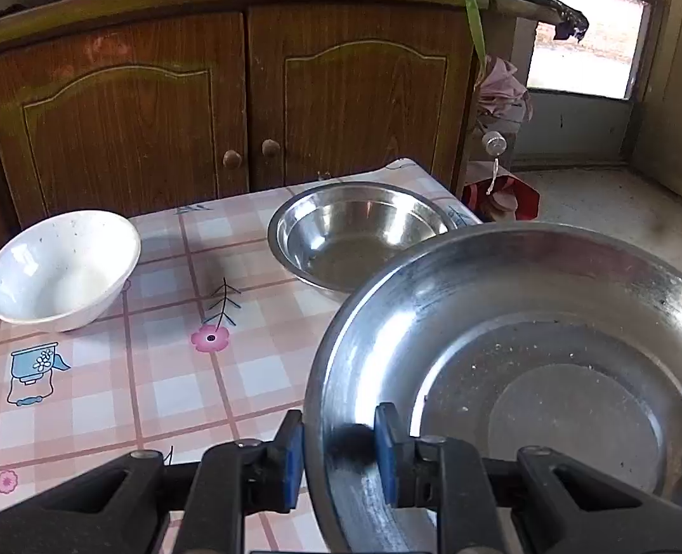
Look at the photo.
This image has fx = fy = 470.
Along the viewing direction, how far away is the surface at (557, 365)? Answer in millimetres. By my estimate, the surface at (557, 365) is 190 millimetres from the camera.
Could you tell me how far apart the surface at (557, 365) and the surface at (125, 315) really are? Answer in millimetres. A string stretched from the surface at (557, 365) to the surface at (125, 315) would measure 348 millimetres.
How far off is the surface at (248, 28) from whoever took this picture? Answer in millimetres. The z-distance from the camera to the surface at (248, 28) is 573 millimetres.
How much depth separates the surface at (580, 409) from the surface at (125, 315)? Answer in millimetres. The distance from the camera to the surface at (125, 315) exceeds that to the surface at (580, 409) by 212 millimetres.
Estimate the distance that separates the surface at (248, 28) and the surface at (617, 267). Answer in millimetres. distance from the surface at (248, 28) to the surface at (617, 267) is roughly 562 millimetres
Any idea how far the surface at (456, 139) is from the surface at (580, 409)? Answer in millimetres. The actual distance between the surface at (456, 139) and the surface at (580, 409) is close to 705 millimetres.
Work out how far the surface at (451, 306) is from the camera's viewpoint. Answer in millimetres. The z-distance from the camera to the surface at (451, 306) is 204 millimetres.
Need depth of the surface at (617, 267) from the camera. Answer in millimetres. The distance between the lens and the surface at (617, 267) is 202 millimetres.
